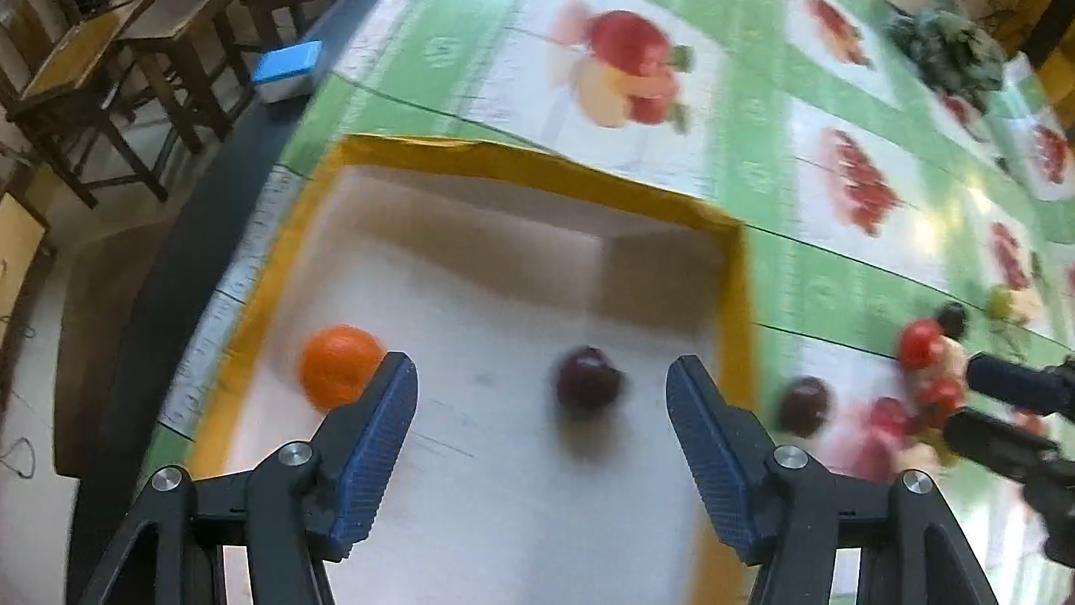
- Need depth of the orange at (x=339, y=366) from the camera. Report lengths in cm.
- The camera is 15.3 centimetres from the orange at (x=339, y=366).
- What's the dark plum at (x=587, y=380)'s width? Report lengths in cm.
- 2.6 centimetres or so.
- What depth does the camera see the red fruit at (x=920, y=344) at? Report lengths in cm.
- The depth is 19.8 centimetres.
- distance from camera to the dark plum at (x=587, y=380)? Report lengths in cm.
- The dark plum at (x=587, y=380) sits about 17.3 centimetres away.
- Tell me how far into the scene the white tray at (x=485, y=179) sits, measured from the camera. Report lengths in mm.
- Maybe 204 millimetres.
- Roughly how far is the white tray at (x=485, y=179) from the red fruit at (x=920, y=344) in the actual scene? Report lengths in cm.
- 25.3 centimetres
